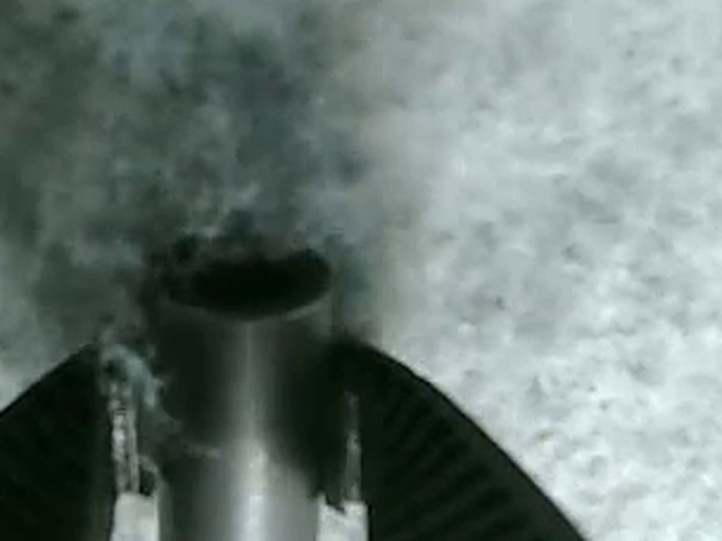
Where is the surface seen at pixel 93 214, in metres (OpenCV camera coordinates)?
(-0.027, -0.006, 0.108)

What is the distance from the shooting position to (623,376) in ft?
0.395

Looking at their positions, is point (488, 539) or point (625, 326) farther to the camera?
point (625, 326)

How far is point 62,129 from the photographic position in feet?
0.339

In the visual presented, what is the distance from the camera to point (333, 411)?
0.114m

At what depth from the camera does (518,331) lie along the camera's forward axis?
0.384 feet

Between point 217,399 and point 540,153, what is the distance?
4.0 cm

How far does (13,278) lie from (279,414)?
31 mm

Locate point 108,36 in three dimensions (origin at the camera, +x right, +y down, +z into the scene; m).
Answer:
(-0.024, -0.022, 0.099)

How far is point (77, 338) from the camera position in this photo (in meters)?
0.115

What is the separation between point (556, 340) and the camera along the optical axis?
11.8cm

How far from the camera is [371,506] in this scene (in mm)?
100

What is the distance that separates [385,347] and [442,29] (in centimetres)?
3.5

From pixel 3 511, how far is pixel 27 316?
0.084ft

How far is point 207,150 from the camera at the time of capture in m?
0.105

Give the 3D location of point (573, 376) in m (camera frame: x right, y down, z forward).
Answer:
(0.023, 0.011, 0.120)

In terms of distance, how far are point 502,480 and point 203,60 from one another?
48 mm

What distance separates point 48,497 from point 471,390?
4.7 cm

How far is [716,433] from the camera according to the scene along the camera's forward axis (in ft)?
0.408
